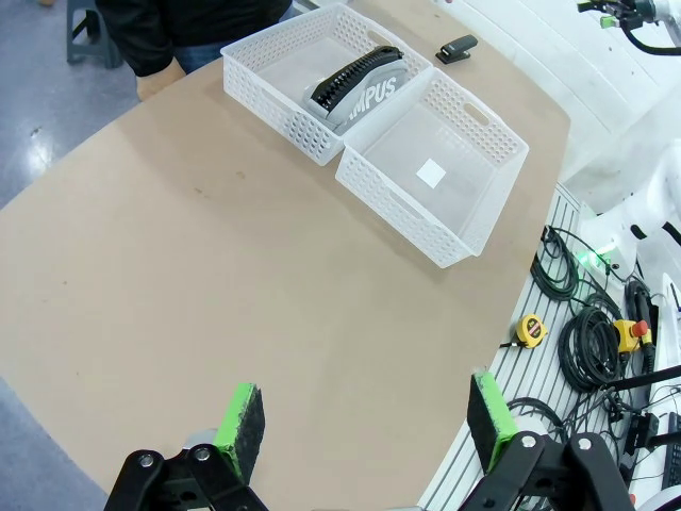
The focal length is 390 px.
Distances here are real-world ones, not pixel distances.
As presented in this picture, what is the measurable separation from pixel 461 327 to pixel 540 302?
378 millimetres

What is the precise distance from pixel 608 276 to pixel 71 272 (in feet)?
3.692

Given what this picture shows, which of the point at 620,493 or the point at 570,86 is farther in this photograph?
the point at 570,86

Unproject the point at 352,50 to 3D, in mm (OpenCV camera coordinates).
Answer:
(23, -379, 628)

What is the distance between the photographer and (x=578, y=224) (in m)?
0.892

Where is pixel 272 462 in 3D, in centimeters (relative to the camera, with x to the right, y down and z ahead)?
(-6.8, 20.5, 34.9)

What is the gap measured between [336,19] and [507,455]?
0.699 metres

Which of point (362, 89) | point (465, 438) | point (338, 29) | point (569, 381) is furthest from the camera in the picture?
point (569, 381)

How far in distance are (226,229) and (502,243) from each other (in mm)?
411

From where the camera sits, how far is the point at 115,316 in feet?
1.152

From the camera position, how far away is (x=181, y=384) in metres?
0.350

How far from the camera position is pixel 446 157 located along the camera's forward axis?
23.42 inches

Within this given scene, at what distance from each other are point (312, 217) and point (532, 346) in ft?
1.587

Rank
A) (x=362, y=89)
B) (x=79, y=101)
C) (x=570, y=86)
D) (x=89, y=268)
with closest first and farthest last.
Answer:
(x=89, y=268) → (x=362, y=89) → (x=79, y=101) → (x=570, y=86)

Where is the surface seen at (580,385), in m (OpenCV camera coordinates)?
(0.517, 0.271, 0.683)

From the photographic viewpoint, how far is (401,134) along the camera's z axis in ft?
1.902

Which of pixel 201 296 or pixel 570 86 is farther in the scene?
pixel 570 86

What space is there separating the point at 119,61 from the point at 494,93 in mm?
1753

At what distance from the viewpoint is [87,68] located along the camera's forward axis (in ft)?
4.751

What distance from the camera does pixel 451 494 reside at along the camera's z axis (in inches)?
20.78

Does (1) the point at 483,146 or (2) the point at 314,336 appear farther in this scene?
(1) the point at 483,146

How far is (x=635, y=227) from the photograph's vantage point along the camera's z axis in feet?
2.390

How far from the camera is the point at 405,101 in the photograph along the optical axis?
557 mm
